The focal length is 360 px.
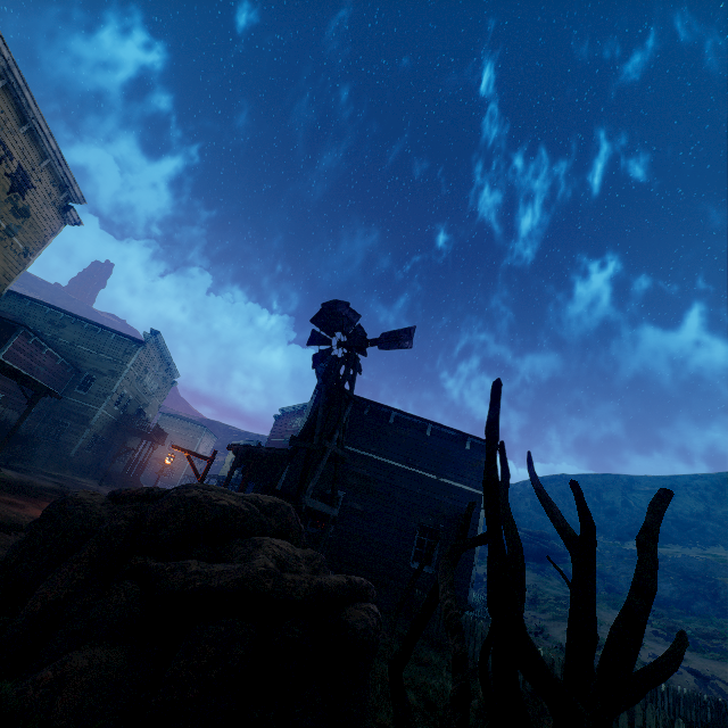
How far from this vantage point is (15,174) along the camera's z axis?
14.9 metres

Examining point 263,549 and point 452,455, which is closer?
point 263,549

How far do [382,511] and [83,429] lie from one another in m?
26.1

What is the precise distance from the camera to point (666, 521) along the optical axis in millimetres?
54125

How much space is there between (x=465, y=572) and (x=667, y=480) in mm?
68819

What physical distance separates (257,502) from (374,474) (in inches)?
405

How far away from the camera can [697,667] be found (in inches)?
782

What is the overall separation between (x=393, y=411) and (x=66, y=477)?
2357 cm

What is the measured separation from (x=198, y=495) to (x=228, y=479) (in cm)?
1033

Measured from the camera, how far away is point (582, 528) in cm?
141

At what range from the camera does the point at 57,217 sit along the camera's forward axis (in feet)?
58.6

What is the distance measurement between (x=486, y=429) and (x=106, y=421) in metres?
36.8

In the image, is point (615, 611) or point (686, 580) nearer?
point (615, 611)

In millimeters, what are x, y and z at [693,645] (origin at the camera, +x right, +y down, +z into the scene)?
(22561, 19288, 24938)

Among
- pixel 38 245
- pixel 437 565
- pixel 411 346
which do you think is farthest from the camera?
pixel 38 245

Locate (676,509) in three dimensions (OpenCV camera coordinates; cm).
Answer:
(4764, 2213, 5553)

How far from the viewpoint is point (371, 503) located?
14031 millimetres

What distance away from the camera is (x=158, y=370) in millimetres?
37156

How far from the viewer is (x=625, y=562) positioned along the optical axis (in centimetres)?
4350

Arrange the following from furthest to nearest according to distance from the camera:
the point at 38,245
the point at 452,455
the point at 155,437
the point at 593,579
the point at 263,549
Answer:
the point at 155,437
the point at 38,245
the point at 452,455
the point at 263,549
the point at 593,579

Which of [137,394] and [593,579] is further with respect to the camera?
[137,394]

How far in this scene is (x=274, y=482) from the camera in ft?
29.5

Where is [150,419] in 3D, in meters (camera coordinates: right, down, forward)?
(-24.06, 6.22, 41.06)
